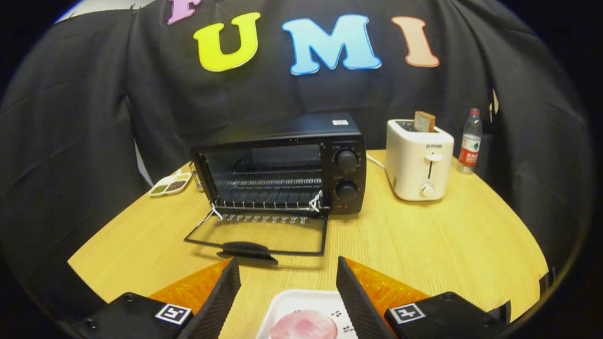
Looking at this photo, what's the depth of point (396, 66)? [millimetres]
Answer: about 667 millimetres
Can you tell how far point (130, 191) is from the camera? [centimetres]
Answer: about 77.3 centimetres
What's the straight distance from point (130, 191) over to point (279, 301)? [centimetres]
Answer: about 100.4 centimetres
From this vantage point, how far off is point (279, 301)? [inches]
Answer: about 8.3 inches
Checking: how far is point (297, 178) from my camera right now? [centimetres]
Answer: about 50.3 centimetres
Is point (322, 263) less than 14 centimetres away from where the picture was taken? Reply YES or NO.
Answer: NO
